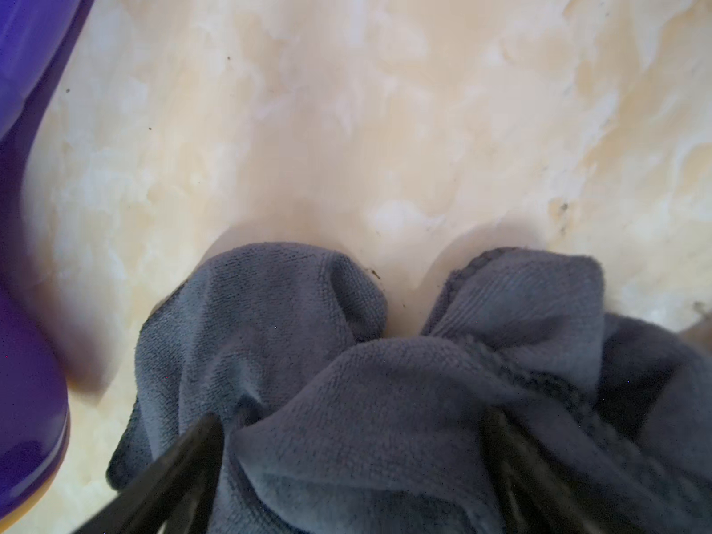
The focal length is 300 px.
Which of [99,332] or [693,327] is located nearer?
[693,327]

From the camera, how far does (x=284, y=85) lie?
118mm

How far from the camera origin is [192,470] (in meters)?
0.08

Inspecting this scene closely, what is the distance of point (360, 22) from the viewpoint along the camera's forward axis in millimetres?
107

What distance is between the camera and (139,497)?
0.199 feet

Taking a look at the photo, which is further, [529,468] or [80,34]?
[80,34]

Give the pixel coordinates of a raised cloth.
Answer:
(398, 379)

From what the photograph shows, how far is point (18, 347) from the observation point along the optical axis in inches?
5.78

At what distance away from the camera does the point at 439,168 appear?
0.10 metres

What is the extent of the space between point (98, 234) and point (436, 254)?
174 mm

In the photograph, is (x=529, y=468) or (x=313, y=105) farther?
(x=313, y=105)

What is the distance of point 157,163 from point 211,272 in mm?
69

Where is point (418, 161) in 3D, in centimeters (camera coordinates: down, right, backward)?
(-3.5, 2.2, -10.5)

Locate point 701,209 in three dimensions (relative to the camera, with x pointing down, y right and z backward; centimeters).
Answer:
(-1.5, 9.7, -8.4)

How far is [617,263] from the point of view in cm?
9.1

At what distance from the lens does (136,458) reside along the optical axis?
136 millimetres

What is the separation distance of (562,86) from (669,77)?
0.03m

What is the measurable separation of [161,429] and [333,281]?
0.307 ft
